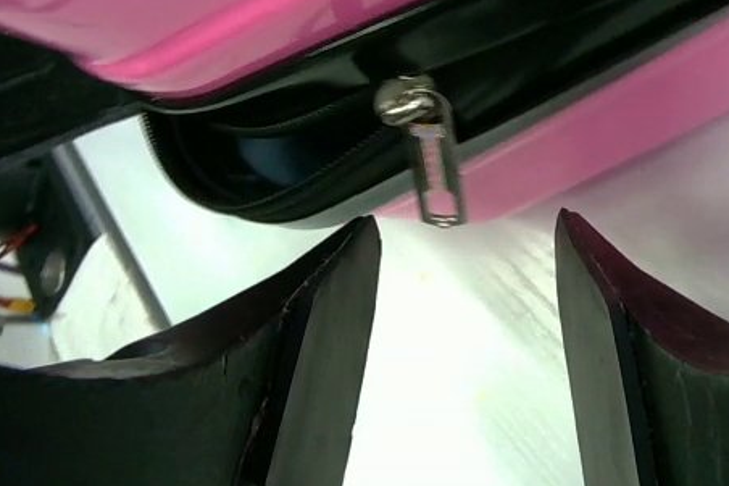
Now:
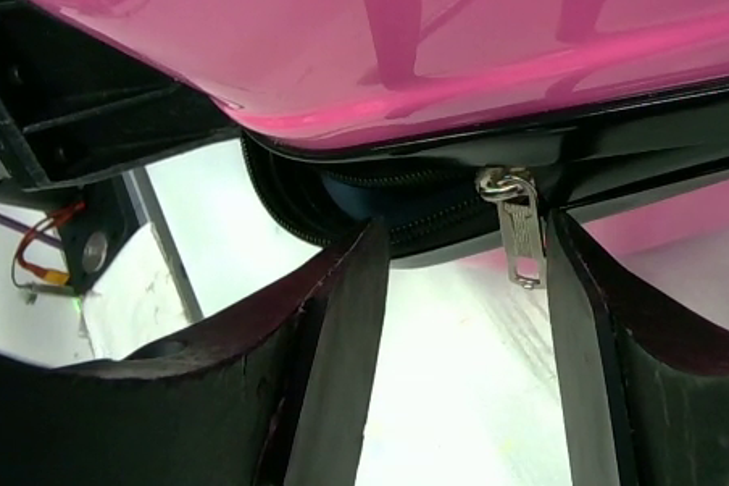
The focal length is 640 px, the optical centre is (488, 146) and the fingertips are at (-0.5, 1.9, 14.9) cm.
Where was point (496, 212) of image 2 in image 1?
[403, 139]
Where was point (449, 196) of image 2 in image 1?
[353, 129]
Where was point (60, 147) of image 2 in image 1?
out of view
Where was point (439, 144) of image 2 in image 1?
[329, 56]
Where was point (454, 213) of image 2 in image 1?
[361, 151]
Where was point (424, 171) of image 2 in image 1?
[324, 100]
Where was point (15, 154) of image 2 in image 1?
out of view
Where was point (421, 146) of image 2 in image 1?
[311, 62]
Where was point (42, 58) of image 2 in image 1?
out of view
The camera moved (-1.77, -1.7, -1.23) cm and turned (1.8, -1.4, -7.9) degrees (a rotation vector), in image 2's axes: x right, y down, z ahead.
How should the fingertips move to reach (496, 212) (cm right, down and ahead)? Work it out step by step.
Same point in image 1: (403, 139)
Lens distortion: small
With the camera's turn undone = (403, 139) rotated by (-1.8, 1.4, 7.9) degrees = (419, 149)
Parallax in x = 419 - 496 = -77 px
Pixels from centre = 419 - 488 = -69 px
Depth = (focal length * move right - pixels from centre * move ahead) / parallax = (640 * (-1.77) - (-69) * (-1.23)) / (-77) = (-1132.8 - 84.87) / (-77) = -1217.67 / (-77) = 15.8 cm
Right of the camera = (x - centre x) * depth / focal length = (496 - 488) * 15.8 / 640 = 0.2 cm
Down from the camera = (y - centre y) * depth / focal length = (212 - 146) * 15.8 / 640 = 1.6 cm
From the fingertips = (right, down, depth) - fingertips = (0.2, 1.6, 15.8) - (-0.5, 1.9, 14.9) = (0.7, -0.3, 0.9) cm
Is that point where the fingertips would close? maybe
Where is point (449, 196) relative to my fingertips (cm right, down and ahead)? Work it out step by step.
Same point in image 1: (353, 129)
Lens distortion: small
With the camera's turn undone = (353, 129) rotated by (-1.8, 1.4, 7.9) degrees = (372, 132)
Parallax in x = 372 - 449 = -77 px
Pixels from centre = 372 - 488 = -116 px
Depth = (focal length * move right - pixels from centre * move ahead) / parallax = (640 * (-1.77) - (-116) * (-1.23)) / (-77) = (-1132.8 - 142.68) / (-77) = -1275.48 / (-77) = 16.6 cm
Right of the camera = (x - centre x) * depth / focal length = (449 - 488) * 16.6 / 640 = -1.0 cm
Down from the camera = (y - centre y) * depth / focal length = (196 - 146) * 16.6 / 640 = 1.3 cm
From the fingertips = (right, down, depth) - fingertips = (-1.0, 1.3, 16.6) - (-0.5, 1.9, 14.9) = (-0.5, -0.6, 1.7) cm
Is that point where the fingertips would close? no
